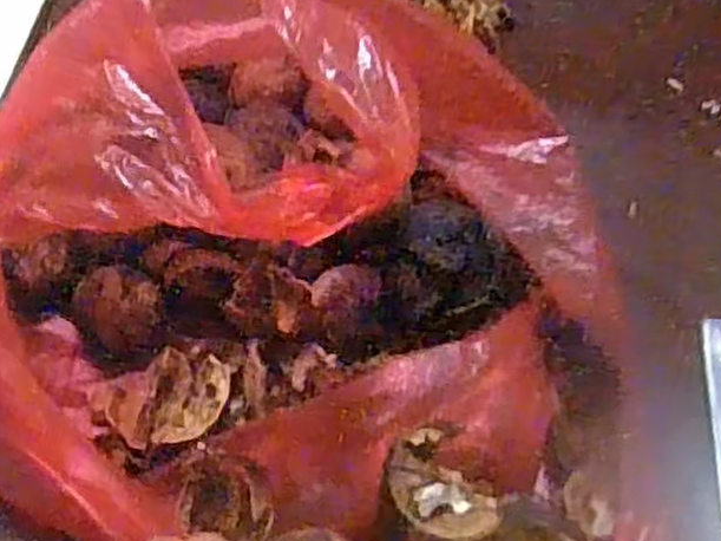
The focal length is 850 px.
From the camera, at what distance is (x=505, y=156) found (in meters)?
0.34

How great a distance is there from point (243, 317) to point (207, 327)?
1.4 cm

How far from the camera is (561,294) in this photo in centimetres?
32.9

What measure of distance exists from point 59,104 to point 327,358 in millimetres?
138

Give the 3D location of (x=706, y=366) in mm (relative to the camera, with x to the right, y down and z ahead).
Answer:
(133, 39, 367)

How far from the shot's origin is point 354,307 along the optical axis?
0.32 metres

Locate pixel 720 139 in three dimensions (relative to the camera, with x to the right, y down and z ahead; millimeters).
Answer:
(165, -60, 444)

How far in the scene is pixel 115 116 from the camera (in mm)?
226

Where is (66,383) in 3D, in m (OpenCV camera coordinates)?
(-0.115, 0.044, 0.317)

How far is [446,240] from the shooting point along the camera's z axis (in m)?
0.33

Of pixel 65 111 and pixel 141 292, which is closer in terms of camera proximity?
pixel 65 111

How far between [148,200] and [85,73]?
4.4 centimetres

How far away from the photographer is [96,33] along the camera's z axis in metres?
0.23

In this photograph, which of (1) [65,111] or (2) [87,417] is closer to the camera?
(1) [65,111]

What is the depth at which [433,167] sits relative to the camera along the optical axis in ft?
1.10

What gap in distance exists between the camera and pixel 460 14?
454 millimetres

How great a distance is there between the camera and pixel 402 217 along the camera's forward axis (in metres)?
0.33

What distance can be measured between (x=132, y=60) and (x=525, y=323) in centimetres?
16.8

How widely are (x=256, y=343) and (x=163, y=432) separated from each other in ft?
0.16

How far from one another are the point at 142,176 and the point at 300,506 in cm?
12.6
